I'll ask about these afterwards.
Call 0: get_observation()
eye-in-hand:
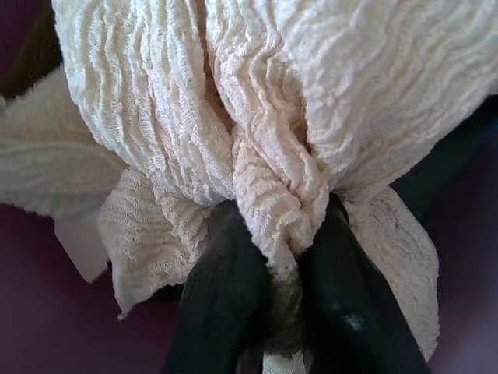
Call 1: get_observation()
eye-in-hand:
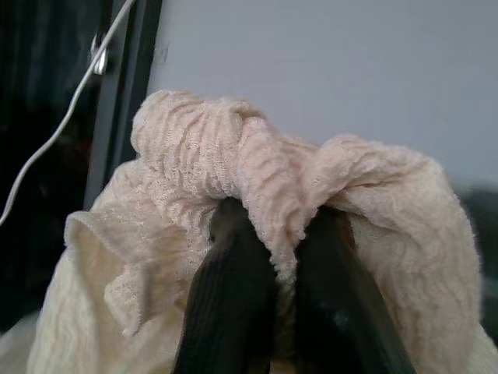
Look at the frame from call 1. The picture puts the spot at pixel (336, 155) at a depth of 7.0 cm.
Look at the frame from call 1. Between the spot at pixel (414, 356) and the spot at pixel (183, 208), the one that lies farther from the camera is the spot at pixel (183, 208).
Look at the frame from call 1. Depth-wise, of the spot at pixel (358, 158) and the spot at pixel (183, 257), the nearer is the spot at pixel (358, 158).
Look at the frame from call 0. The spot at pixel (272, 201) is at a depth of 5.8 cm.
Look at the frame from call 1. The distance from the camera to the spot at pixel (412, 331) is 7.2 cm.
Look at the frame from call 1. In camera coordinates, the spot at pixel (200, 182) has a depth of 8.5 cm.
